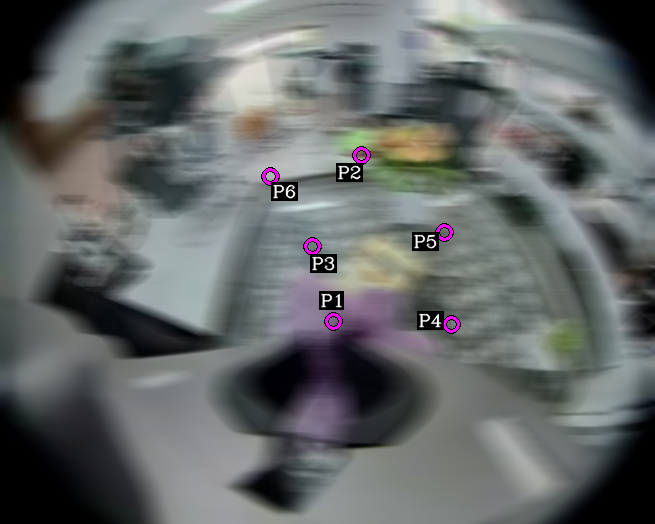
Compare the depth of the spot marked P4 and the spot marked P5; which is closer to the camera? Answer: The closer one is the spot marked P4.
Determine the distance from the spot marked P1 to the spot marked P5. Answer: About 28.5 cm apart.
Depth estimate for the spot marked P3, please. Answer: Estimated at 26.4 cm.
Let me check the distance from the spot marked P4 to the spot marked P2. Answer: They're about 176.6 cm apart.
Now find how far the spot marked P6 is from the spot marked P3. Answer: 201.2 cm
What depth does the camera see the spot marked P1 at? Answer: The spot marked P1 sits about 9.4 cm away.
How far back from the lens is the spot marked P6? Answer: Maybe 182.6 cm.
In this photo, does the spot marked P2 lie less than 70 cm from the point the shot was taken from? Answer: no
